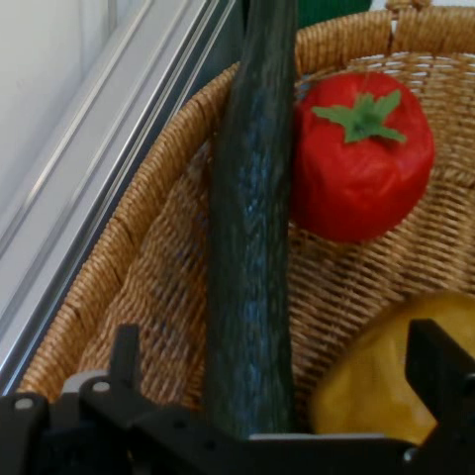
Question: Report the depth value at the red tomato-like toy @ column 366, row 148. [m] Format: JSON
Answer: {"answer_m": 0.257}

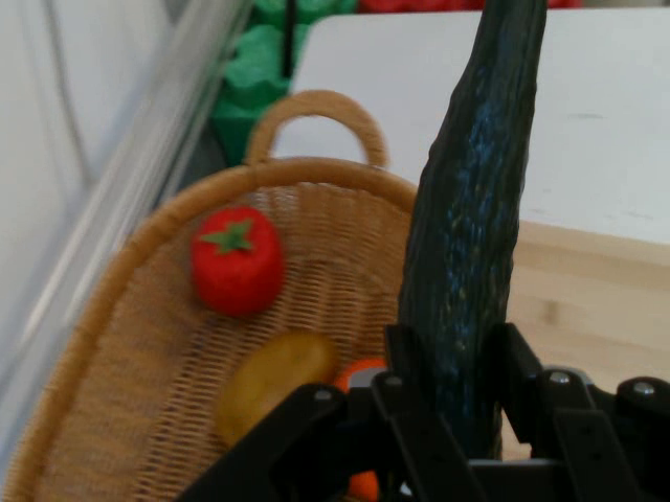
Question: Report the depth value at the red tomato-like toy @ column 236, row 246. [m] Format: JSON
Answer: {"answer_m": 0.438}

